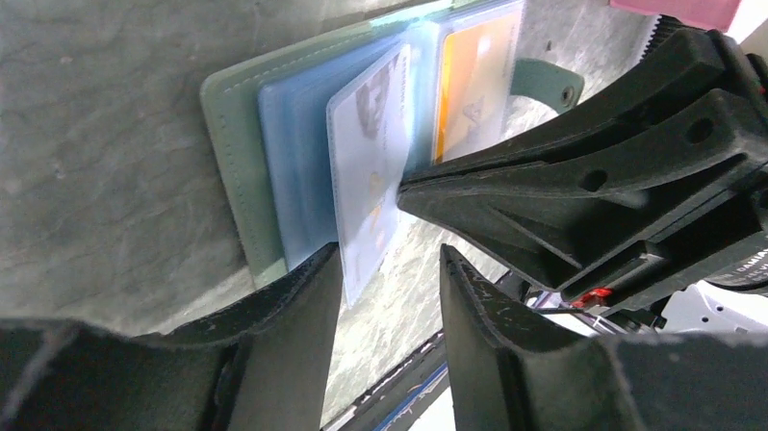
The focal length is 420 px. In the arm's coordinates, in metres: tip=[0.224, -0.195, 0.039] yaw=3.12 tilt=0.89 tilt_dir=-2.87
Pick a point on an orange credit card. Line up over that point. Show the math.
Orange credit card: at (480, 46)
Where the gripper would land: (358, 231)
Gap right in the picture ≈ 0.085 m
Gap up in the picture ≈ 0.048 m
Picture right, in the arm's axes = (cos(yaw), sin(yaw)) = (cos(3.12), sin(3.12)) = (-1.000, 0.022)
Picture up, in the arm's axes = (-sin(yaw), cos(yaw)) = (-0.022, -1.000)
Move = gap right × picture right + gap up × picture up = 0.085 × (-1.000, 0.022) + 0.048 × (-0.022, -1.000) = (-0.086, -0.046) m
Target = tip + move = (0.224, -0.195) + (-0.086, -0.046) = (0.138, -0.241) m
Distance to move = √((-0.086)² + (-0.046)²) = 0.098 m
Lined up before the move (within 0.02 m)? 0.098 ≥ 0.02, so no
